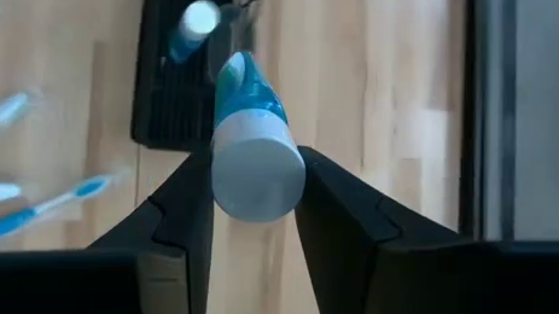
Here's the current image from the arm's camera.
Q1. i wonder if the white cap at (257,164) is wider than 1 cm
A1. Yes

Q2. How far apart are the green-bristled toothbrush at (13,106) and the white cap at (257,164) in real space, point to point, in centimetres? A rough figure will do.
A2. 30

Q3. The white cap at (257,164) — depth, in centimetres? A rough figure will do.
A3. 9

